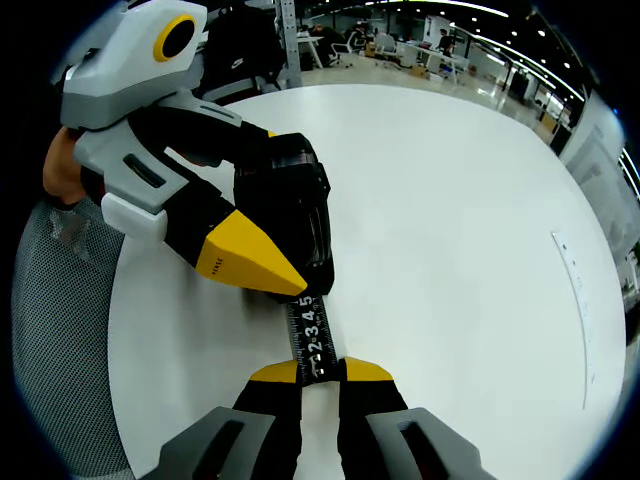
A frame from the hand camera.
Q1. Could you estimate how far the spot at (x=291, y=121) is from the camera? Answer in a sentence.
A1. Seen from the camera, the spot at (x=291, y=121) lies at a depth of 0.265 metres.

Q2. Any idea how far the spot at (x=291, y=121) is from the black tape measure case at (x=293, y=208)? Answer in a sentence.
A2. The spot at (x=291, y=121) and the black tape measure case at (x=293, y=208) are 0.248 metres apart.

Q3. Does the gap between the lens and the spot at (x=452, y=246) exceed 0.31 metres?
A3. no

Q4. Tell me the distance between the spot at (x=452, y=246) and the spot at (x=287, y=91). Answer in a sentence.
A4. A straight line from the spot at (x=452, y=246) to the spot at (x=287, y=91) would be 0.430 metres long.

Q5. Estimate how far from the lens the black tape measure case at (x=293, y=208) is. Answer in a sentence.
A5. Measured from the camera, the black tape measure case at (x=293, y=208) is 0.093 metres away.

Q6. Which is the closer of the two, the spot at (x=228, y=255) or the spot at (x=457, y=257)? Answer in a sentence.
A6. Of the spot at (x=228, y=255) and the spot at (x=457, y=257), the one in front from the camera's view is the spot at (x=228, y=255).

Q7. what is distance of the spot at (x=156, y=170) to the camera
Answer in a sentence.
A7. The scene depth at the spot at (x=156, y=170) is 0.073 metres.

